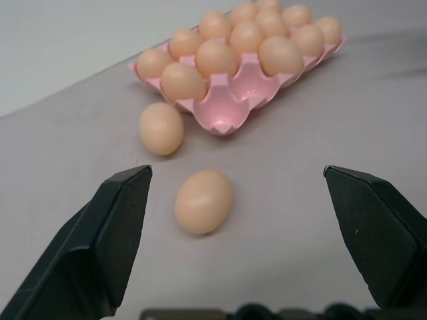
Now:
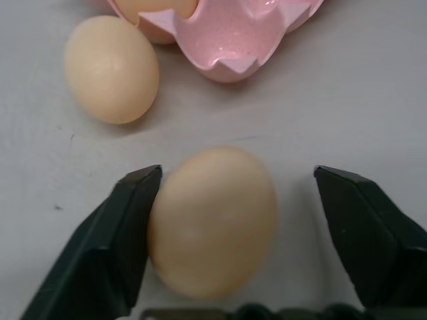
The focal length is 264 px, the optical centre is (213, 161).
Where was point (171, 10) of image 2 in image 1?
[192, 99]
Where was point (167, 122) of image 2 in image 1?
[186, 155]
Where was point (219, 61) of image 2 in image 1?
[213, 126]
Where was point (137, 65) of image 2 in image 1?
[173, 127]
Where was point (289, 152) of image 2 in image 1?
[248, 174]
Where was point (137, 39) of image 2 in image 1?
[174, 114]
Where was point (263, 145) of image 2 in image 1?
[235, 170]
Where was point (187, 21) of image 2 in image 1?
[201, 102]
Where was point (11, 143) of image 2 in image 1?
[107, 161]
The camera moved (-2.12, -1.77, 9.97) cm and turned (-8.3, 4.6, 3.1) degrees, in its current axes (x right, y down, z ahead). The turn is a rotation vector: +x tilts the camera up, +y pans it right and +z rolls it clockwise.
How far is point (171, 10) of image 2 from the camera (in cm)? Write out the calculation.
Match in image 1: (192, 99)
Lens distortion: small
Without the rotation = (192, 99) rotated by (8.3, -4.6, -3.1) degrees = (164, 58)
Disparity in y = 58 - 10 = 48 px
Pixels from centre = 58 - 161 = -103 px
Depth = (focal length * move down - pixels from centre * move ahead) / disparity = (264 * (-1.77) - (-103) * 9.97) / 48 = (-467.28 - (-1026.91)) / 48 = 559.63 / 48 = 11.7 cm
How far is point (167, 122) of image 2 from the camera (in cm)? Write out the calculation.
Match in image 1: (186, 155)
Lens distortion: small
Without the rotation = (186, 155) rotated by (8.3, -4.6, -3.1) degrees = (162, 118)
Disparity in x = 162 - 167 = -5 px, too small to triangulate
Depth: about 11.6 cm
